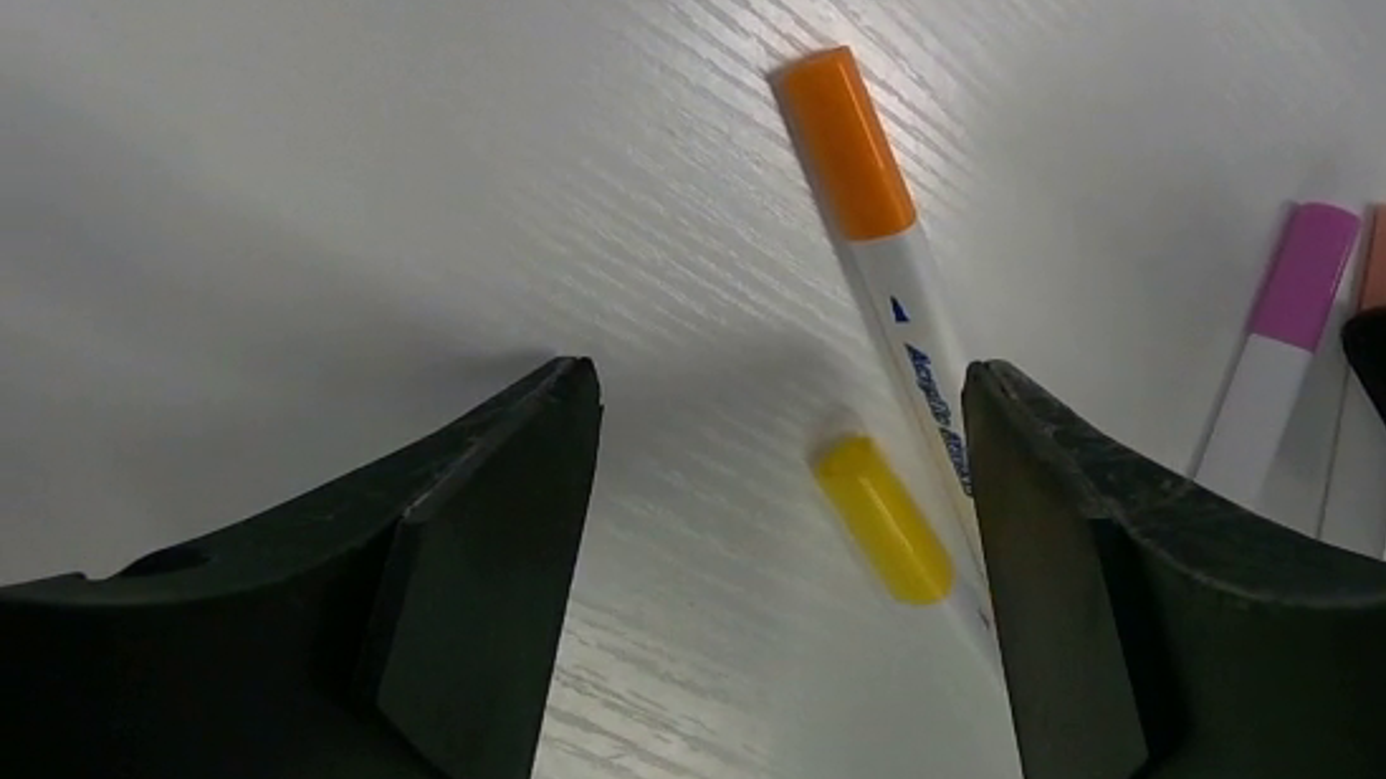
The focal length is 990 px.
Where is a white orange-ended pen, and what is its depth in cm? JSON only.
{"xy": [835, 122], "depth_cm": 15.8}
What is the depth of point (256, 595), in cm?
6.1
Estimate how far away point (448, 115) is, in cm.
14.1
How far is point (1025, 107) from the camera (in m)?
0.180
